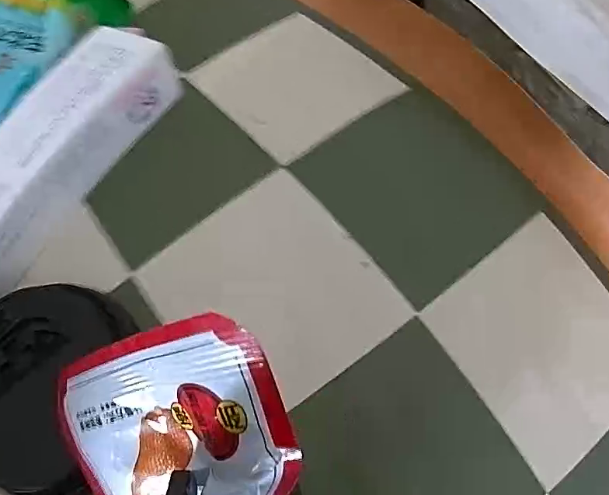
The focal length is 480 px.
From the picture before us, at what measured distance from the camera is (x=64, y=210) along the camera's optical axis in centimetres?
19.7

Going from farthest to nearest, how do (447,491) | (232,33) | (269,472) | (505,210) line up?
(232,33) > (505,210) > (447,491) > (269,472)

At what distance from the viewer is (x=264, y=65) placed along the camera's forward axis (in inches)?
9.20

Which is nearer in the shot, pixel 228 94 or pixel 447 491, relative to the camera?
pixel 447 491

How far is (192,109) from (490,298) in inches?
6.22

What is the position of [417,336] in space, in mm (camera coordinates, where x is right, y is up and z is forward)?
(42, -31, 171)

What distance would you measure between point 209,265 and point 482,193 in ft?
0.390

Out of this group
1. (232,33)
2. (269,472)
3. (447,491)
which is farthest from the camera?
(232,33)

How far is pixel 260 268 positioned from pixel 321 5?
0.171 meters

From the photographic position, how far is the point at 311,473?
0.494 feet

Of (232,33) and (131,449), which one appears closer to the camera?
(131,449)

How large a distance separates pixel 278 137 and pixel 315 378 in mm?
108

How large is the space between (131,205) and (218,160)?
43mm

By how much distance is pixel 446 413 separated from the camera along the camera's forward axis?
6.23 inches

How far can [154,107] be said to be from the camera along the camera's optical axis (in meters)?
0.218

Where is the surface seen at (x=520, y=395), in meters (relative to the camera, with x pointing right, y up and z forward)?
(0.082, -0.050, 0.160)

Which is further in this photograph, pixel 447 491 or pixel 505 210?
pixel 505 210

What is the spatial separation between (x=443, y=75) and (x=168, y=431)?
0.209 meters

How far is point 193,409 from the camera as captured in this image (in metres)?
0.101

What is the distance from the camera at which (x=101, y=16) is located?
236mm

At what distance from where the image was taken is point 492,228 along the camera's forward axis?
7.47 inches

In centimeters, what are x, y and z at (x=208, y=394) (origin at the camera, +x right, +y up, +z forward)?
(-2.1, -3.2, 10.1)

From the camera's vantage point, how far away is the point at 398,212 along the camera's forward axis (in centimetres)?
19.4
